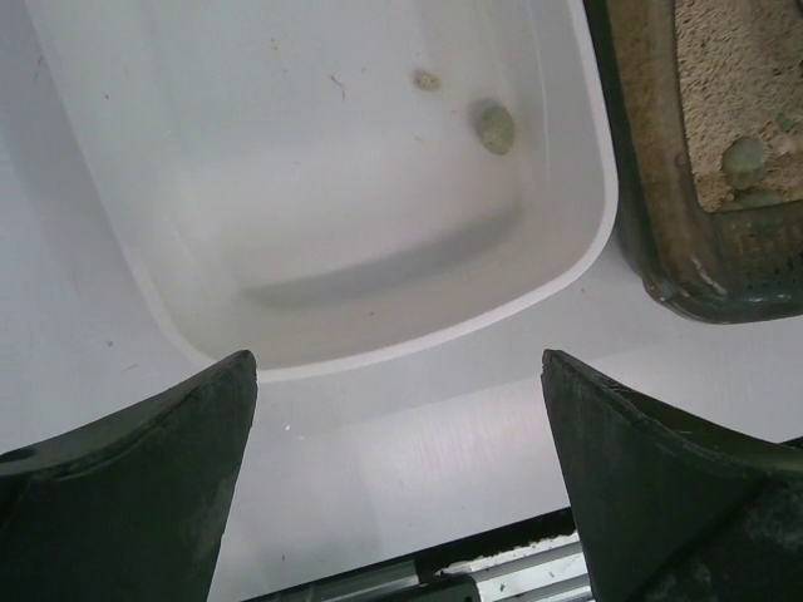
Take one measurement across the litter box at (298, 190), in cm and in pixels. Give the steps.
Physical span ~ 28.4 cm
Endpoints: (99, 190), (616, 190)
Apparent span = 616 - 99 = 517 px
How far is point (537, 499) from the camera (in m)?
0.381
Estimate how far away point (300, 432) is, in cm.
35.7
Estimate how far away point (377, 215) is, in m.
0.345
